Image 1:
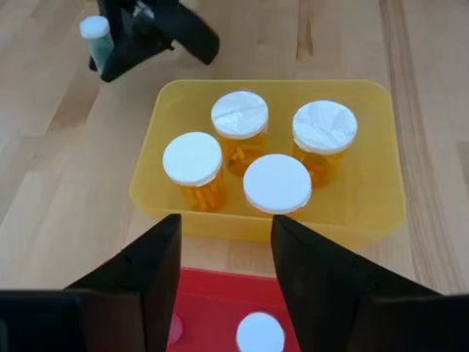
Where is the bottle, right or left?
Left

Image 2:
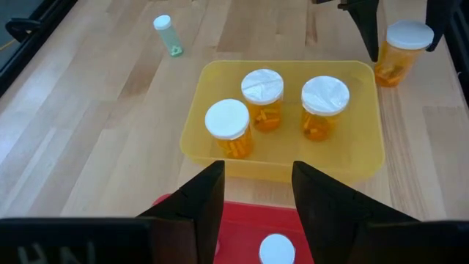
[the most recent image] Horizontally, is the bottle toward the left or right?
Left

